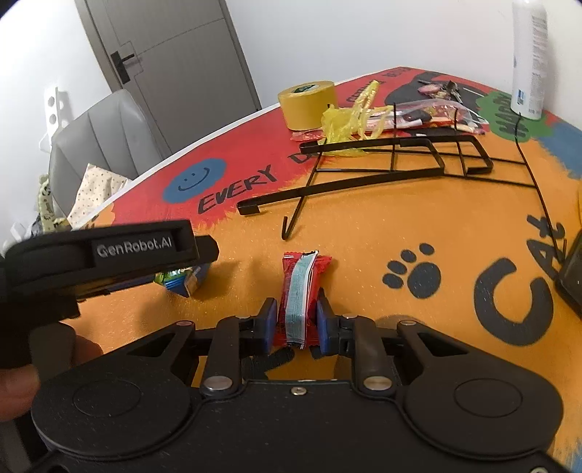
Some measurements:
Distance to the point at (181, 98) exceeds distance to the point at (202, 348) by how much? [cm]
It's 141.9 centimetres farther away.
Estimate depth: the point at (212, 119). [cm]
170.9 centimetres or so.
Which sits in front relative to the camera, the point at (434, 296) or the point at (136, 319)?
The point at (434, 296) is the nearer one.
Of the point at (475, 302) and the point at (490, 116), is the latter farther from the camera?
yes
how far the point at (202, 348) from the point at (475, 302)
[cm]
roughly 15.9 centimetres
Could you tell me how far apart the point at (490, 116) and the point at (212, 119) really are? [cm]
Looks like 179.5 centimetres.
